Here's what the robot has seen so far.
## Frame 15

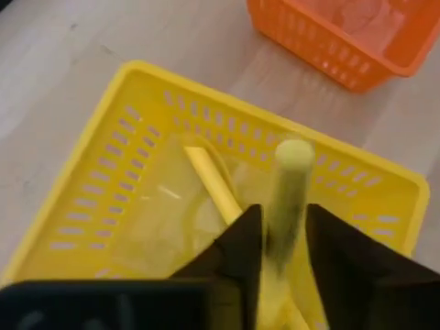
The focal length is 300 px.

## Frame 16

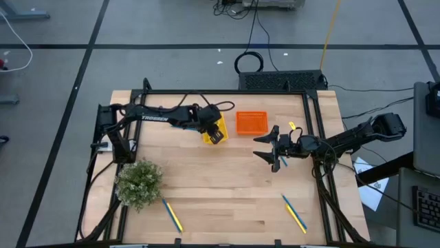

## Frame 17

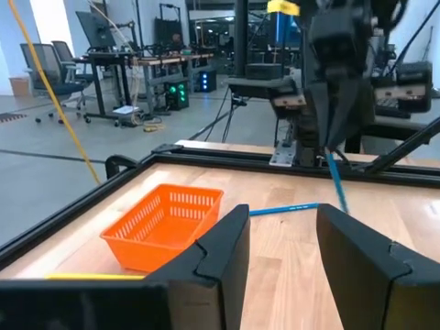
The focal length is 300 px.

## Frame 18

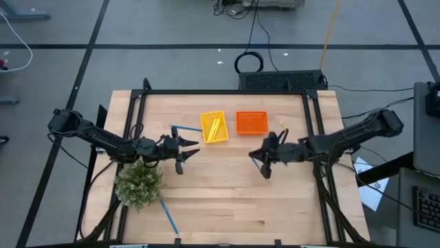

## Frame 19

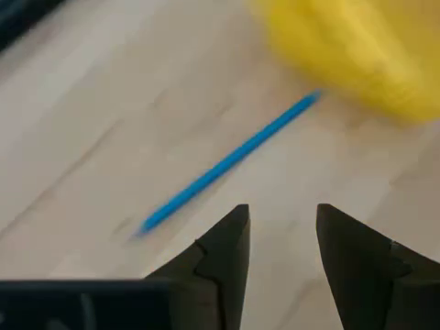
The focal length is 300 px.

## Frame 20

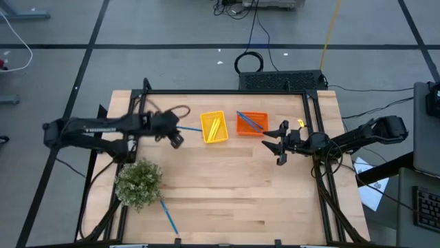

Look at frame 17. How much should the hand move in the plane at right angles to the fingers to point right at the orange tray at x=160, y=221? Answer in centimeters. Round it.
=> left 17 cm, down 19 cm
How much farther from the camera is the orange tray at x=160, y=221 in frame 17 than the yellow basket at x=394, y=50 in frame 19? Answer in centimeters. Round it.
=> 30 cm
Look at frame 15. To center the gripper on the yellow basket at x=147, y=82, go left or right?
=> left
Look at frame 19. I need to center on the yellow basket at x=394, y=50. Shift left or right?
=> right
